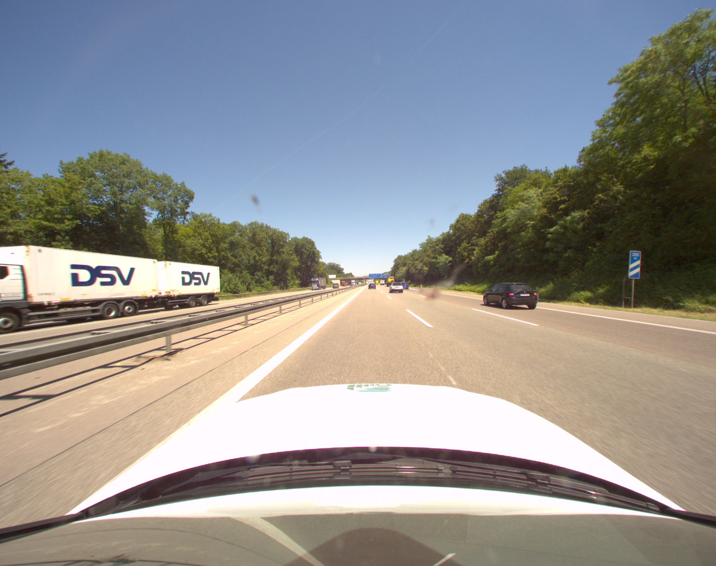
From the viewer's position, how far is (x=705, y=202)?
1407 centimetres

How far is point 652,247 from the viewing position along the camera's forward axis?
58.5 feet

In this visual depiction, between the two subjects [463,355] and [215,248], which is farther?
[215,248]

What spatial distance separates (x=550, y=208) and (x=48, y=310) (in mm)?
37449

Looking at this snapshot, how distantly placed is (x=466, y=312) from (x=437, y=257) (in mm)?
60024

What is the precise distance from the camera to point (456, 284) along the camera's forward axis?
52.0m

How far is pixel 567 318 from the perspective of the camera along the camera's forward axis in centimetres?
1077

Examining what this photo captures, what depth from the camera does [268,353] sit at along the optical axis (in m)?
6.06

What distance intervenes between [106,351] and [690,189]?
1108 inches

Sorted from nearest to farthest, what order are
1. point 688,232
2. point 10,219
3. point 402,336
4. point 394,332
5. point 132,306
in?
1. point 402,336
2. point 394,332
3. point 688,232
4. point 132,306
5. point 10,219

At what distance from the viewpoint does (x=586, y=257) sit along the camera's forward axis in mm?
22600

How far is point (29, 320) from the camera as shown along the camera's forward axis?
13.5 m

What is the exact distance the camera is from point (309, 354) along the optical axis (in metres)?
5.92

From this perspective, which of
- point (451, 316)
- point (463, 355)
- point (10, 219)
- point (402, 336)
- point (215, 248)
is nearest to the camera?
point (463, 355)

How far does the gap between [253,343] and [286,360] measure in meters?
2.14

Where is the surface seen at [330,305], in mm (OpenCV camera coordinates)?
(-1815, 1521, 18821)

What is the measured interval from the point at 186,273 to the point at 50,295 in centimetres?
1046

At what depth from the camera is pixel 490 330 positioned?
8.38 metres

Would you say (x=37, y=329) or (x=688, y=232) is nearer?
(x=37, y=329)

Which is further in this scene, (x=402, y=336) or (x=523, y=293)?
(x=523, y=293)

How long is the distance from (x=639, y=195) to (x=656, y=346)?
19395 mm

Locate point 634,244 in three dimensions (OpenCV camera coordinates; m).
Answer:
(20.92, -2.87, 19.99)

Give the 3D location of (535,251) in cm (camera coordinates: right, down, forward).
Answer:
(1898, -328, 2850)
